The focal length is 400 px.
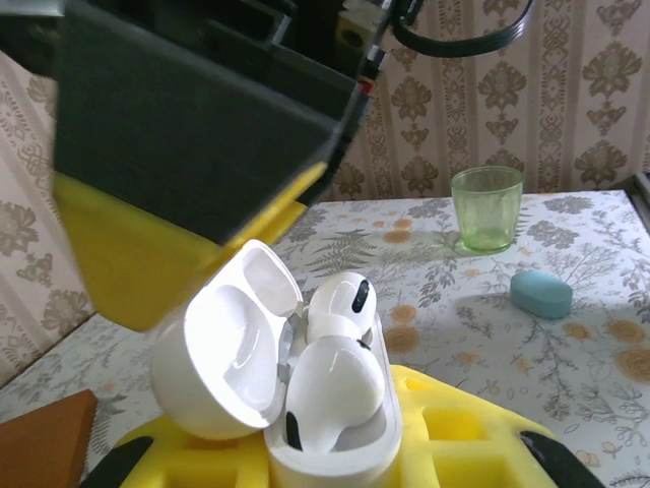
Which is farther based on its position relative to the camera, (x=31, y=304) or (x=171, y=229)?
(x=31, y=304)

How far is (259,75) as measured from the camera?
83mm

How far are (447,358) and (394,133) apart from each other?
0.453 meters

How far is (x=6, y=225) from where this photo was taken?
489 millimetres

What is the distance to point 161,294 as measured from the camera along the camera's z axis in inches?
3.31

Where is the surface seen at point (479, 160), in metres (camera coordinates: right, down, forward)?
(0.258, -0.144, 0.673)

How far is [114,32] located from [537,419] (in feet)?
1.135

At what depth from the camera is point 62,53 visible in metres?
0.073

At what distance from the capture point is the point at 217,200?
0.076 m

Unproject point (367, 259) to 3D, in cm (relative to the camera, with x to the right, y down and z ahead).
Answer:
(5.4, 2.1, 55.1)

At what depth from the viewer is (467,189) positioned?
0.506 meters

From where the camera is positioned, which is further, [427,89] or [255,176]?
[427,89]

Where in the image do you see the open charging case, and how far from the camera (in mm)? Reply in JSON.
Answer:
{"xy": [218, 361], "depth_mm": 57}

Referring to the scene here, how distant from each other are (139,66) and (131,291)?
46 mm

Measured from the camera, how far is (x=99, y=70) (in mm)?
74

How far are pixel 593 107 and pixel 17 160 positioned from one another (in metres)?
0.796

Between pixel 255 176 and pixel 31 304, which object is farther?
pixel 31 304

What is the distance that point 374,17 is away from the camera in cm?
9.0
